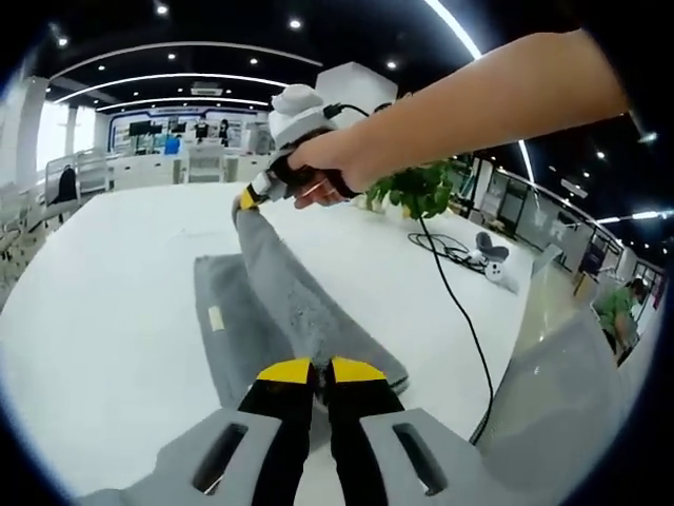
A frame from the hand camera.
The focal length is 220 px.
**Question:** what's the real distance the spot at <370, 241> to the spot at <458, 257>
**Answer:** 299 mm

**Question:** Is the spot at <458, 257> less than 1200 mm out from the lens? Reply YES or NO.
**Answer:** YES

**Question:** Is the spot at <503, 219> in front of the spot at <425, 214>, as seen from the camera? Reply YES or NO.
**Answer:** NO

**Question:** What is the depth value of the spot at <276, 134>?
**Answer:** 236 mm

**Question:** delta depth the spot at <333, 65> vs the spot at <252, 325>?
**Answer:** 2846 mm

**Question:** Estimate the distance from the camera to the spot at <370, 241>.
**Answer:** 612 mm

